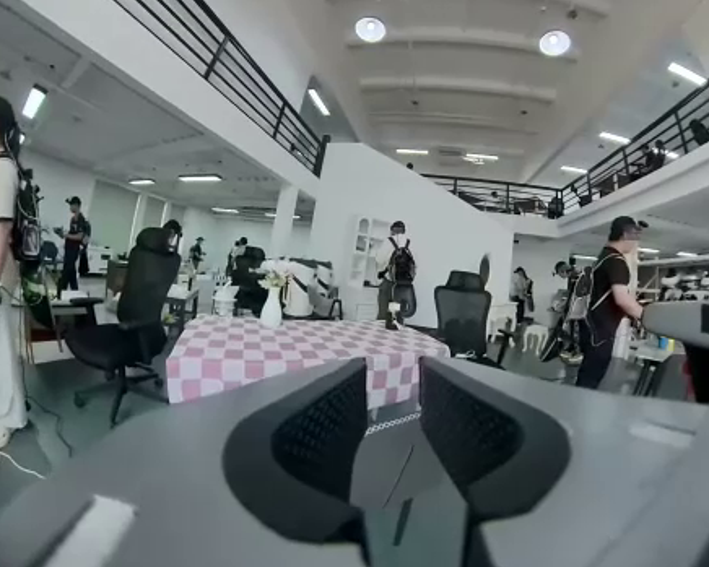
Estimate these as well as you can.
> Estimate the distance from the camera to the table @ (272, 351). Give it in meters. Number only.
0.93
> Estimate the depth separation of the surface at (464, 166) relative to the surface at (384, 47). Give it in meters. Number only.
2.05
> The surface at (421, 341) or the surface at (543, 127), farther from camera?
surface at (543, 127)
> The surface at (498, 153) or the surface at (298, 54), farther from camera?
surface at (498, 153)
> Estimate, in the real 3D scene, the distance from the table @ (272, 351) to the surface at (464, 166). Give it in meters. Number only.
6.92
